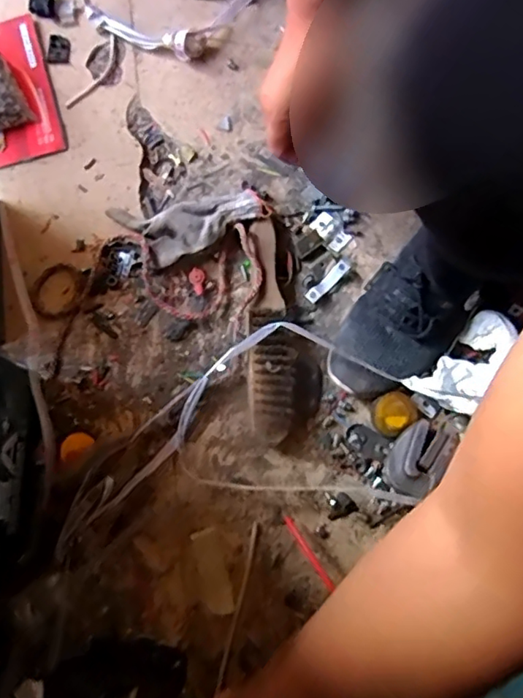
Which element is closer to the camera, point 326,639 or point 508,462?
point 508,462

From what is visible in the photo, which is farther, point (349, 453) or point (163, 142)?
point (163, 142)

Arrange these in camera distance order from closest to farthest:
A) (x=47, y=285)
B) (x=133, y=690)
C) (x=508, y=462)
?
(x=508, y=462), (x=133, y=690), (x=47, y=285)

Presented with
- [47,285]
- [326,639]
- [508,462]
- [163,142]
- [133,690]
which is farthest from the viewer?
[163,142]

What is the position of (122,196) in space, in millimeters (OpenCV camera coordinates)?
(-162, -178, 628)

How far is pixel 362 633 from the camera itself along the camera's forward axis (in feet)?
0.952

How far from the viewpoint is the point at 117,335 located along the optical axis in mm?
592

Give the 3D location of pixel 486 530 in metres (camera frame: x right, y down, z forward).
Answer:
(0.093, 0.075, 0.250)

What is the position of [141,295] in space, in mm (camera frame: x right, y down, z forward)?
(-131, -58, 598)

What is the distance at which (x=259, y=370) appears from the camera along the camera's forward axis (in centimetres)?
55.2

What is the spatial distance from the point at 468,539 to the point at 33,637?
1.308 ft

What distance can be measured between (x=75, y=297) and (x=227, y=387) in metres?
0.192

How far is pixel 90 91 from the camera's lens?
0.658 metres

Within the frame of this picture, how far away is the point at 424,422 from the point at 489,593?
321 mm

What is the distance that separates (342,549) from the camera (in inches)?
22.12

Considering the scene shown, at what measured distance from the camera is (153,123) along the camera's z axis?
0.654m

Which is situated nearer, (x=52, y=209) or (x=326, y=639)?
(x=326, y=639)

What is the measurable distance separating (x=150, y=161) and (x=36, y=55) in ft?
0.695

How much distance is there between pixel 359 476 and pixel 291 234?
261mm

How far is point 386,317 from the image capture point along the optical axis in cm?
55.7

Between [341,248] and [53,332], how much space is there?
0.326 metres

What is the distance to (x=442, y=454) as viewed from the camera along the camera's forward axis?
0.542 metres

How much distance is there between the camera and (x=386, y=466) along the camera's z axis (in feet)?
1.845
